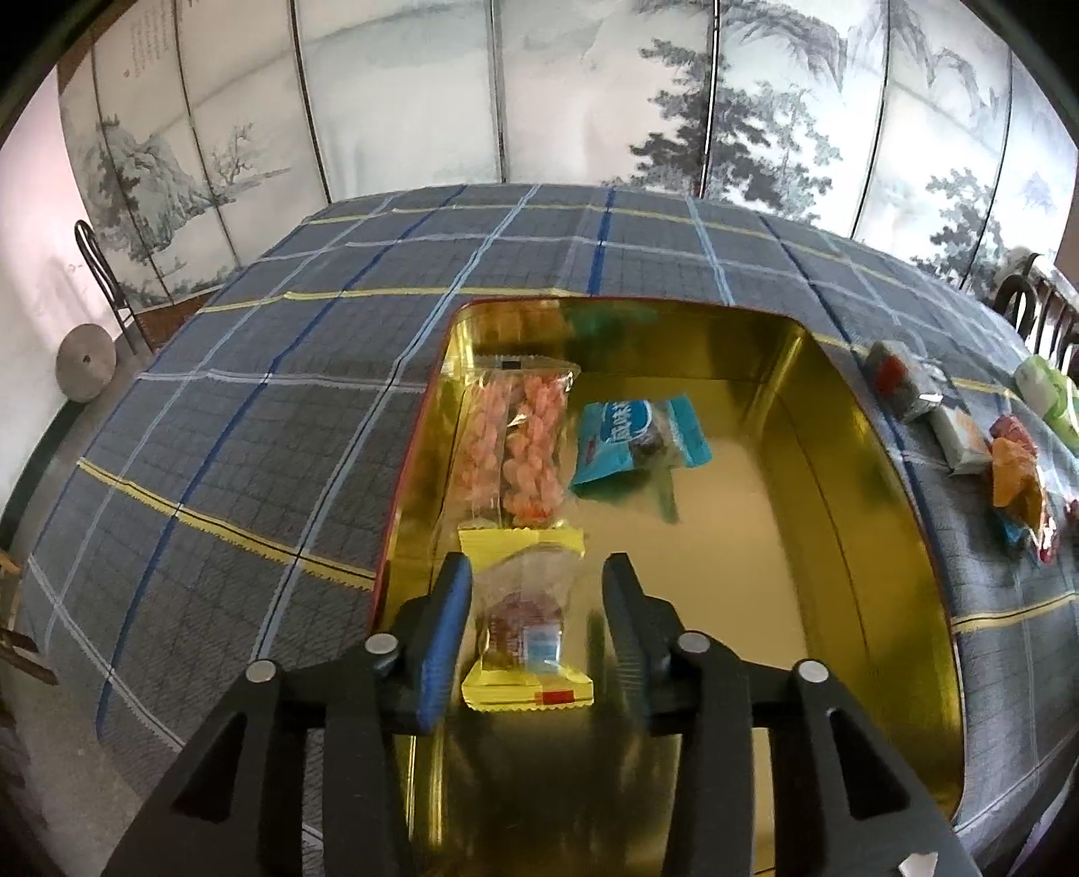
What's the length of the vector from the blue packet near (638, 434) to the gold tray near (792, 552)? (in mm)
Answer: 87 millimeters
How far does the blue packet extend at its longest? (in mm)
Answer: 54 millimeters
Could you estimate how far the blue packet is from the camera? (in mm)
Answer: 161 millimeters
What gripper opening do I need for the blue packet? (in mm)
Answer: 29 millimeters
